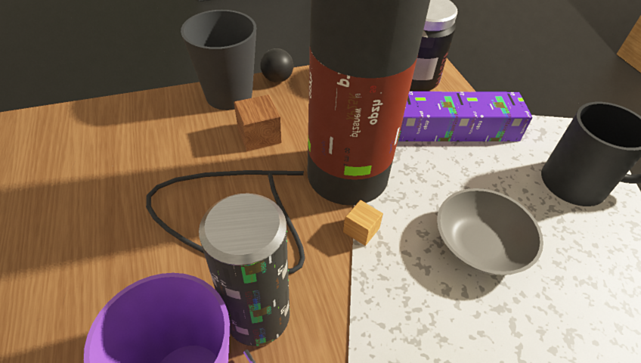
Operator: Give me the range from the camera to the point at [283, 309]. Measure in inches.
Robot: 12.9
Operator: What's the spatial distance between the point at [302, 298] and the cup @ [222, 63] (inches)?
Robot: 10.4
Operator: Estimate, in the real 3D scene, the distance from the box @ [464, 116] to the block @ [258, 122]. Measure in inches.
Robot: 8.9
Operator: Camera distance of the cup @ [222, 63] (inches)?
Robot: 18.8
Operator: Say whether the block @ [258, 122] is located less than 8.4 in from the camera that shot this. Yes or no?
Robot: no
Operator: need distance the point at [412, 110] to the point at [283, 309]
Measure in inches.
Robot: 10.7
